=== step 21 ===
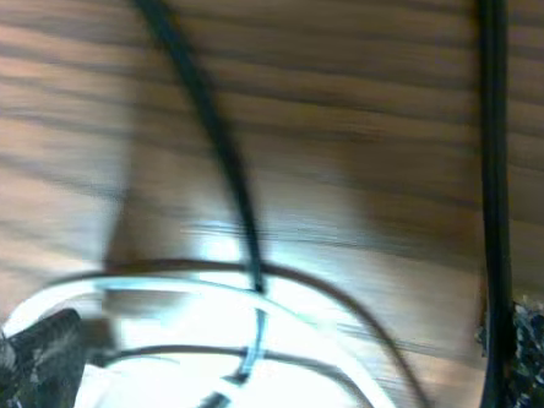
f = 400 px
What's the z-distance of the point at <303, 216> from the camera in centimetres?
Its depth is about 9.2 cm.
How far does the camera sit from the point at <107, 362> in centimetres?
11.3 cm from the camera.
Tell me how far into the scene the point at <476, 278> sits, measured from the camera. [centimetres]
It's 9.2 cm away.
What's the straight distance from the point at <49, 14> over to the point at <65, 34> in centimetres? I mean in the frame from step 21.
I'd say 0.5 cm.
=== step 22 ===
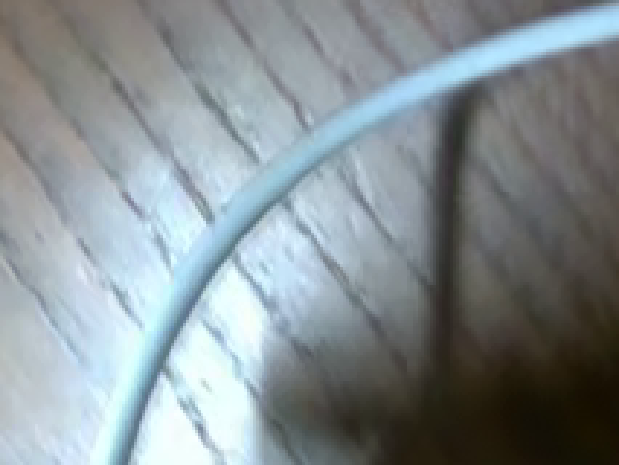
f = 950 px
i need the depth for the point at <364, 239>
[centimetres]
The point at <364, 239> sits about 10.3 cm away.
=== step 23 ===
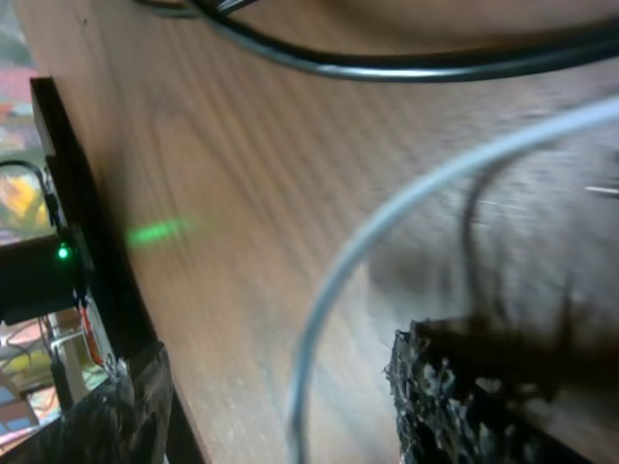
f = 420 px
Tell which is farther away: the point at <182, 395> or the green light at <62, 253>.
Farther: the green light at <62, 253>
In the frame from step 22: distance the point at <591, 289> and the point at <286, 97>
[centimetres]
Close to 3.5 cm.
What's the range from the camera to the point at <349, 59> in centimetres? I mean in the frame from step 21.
It's about 8.1 cm away.
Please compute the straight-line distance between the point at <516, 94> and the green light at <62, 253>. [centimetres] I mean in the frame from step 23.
About 33.0 cm.
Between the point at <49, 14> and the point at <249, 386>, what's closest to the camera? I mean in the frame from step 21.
The point at <49, 14> is closer to the camera.
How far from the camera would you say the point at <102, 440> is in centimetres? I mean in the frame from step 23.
Close to 5.9 cm.
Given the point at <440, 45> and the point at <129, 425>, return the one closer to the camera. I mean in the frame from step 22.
The point at <440, 45> is nearer the lens.
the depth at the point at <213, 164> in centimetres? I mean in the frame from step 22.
Roughly 10.8 cm.
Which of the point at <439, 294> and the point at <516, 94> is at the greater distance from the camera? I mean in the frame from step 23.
The more distant is the point at <439, 294>.
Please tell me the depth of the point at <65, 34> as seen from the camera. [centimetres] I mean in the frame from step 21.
It's 8.6 cm away.
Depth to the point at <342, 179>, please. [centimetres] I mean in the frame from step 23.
About 10.1 cm.
